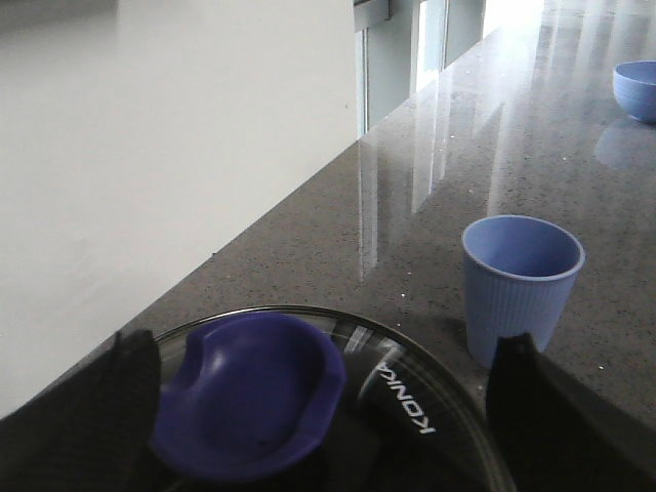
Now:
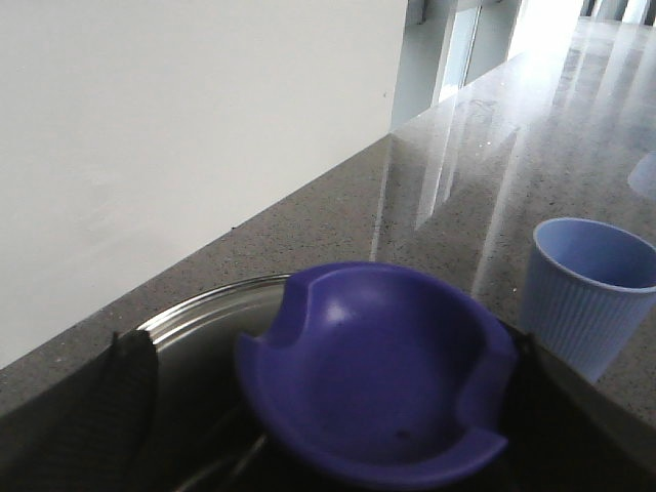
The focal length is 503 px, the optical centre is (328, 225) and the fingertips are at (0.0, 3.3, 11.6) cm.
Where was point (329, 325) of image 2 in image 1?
[218, 369]
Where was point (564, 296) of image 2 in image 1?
[490, 289]
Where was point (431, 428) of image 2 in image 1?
[280, 434]
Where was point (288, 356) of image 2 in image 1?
[187, 395]
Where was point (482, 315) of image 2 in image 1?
[326, 348]
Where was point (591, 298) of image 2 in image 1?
[512, 289]
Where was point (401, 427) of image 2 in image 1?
[261, 438]
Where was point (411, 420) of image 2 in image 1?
[269, 432]
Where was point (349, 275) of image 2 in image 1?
[232, 328]
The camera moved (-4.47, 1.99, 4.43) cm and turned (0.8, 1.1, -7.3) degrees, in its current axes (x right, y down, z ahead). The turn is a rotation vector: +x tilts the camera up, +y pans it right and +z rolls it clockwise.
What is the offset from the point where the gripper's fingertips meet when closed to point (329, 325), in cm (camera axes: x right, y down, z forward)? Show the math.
Same point in image 1: (218, 369)
Lens distortion: small
Corrected for the turn = (218, 369) rotated by (-0.8, -1.1, 7.3) degrees = (189, 361)
Parallax in x = 189 - 329 = -140 px
Pixels from centre = 189 - 328 = -139 px
Depth = (focal length × move right - pixels from centre × move ahead) / parallax = (503 × (-4.47) - (-139) × 4.43) / (-140) = (-2248.41 - (-615.77)) / (-140) = -1632.64 / (-140) = 11.7 cm
Right of the camera = (x - centre x) × depth / focal length = (329 - 328) × 11.7 / 503 = 0.0 cm
Down from the camera = (y - centre y) × depth / focal length = (325 - 225) × 11.7 / 503 = 2.3 cm
Offset = (right, down, depth) - fingertips = (0.0, 2.3, 11.7) - (0.0, 3.3, 11.6) = (0.0, -1.0, 0.1) cm
Between the fingers? yes
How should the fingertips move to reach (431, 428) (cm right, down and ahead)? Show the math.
Same point in image 1: (280, 434)
Lens distortion: small
Corrected for the turn = (280, 434) rotated by (-0.8, -1.1, 7.3) degrees = (243, 434)
Parallax in x = 243 - 431 = -188 px
Pixels from centre = 243 - 328 = -85 px
Depth = (focal length × move right - pixels from centre × move ahead) / parallax = (503 × (-4.47) - (-85) × 4.43) / (-188) = (-2248.41 - (-376.55)) / (-188) = -1871.86 / (-188) = 10.0 cm
Right of the camera = (x - centre x) × depth / focal length = (431 - 328) × 10.0 / 503 = 2.0 cm
Down from the camera = (y - centre y) × depth / focal length = (428 - 225) × 10.0 / 503 = 4.0 cm
Offset = (right, down, depth) - fingertips = (2.0, 4.0, 10.0) - (0.0, 3.3, 11.6) = (2.0, 0.7, -1.6) cm
Between the fingers? maybe
